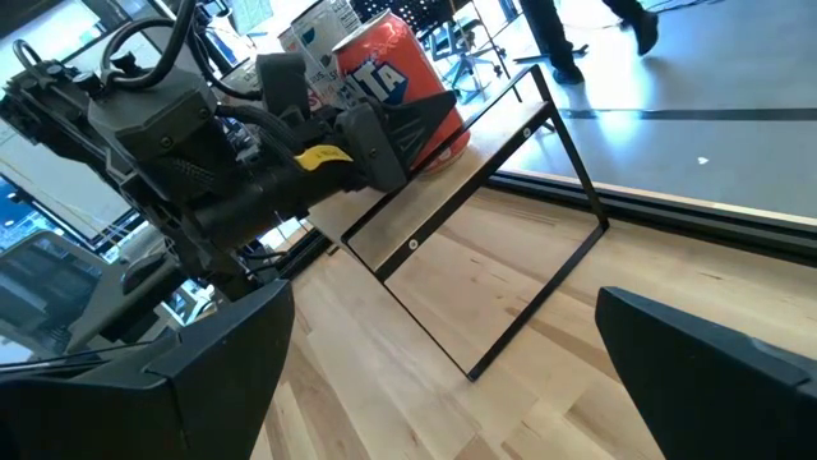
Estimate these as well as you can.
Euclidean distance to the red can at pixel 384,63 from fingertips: 23.9 cm
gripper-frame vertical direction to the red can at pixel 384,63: up
